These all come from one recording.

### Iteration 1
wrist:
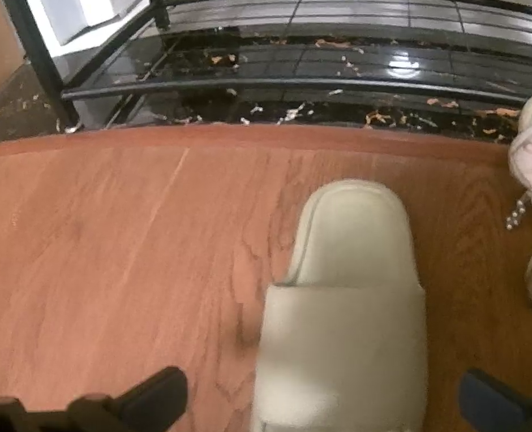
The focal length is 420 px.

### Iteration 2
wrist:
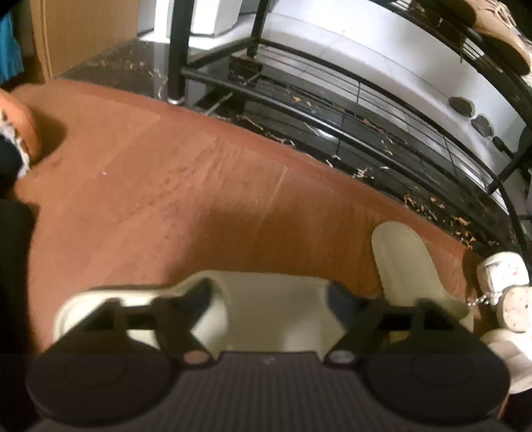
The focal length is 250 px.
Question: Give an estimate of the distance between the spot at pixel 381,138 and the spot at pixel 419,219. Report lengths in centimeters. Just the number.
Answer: 19.2

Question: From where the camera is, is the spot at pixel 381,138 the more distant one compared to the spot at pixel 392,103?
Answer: no

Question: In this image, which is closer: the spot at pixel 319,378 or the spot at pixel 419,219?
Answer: spot at pixel 319,378

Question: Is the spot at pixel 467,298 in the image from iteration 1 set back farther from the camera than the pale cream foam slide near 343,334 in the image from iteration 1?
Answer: yes

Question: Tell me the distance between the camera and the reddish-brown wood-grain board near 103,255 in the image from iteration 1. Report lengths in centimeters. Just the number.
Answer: 36.9

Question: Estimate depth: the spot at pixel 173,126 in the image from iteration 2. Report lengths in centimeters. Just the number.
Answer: 29.6

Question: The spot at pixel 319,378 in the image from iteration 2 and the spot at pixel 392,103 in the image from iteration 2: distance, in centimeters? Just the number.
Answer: 73.2

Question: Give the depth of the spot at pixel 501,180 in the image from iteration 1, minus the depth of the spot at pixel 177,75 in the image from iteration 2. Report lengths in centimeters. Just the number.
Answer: 5.9

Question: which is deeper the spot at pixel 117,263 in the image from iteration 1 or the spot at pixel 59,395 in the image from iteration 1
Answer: spot at pixel 117,263 in the image from iteration 1

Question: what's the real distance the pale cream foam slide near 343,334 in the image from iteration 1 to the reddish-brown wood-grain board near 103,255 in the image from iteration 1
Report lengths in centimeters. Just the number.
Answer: 24.7

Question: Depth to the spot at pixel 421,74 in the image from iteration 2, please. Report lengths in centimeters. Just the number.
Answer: 110.4

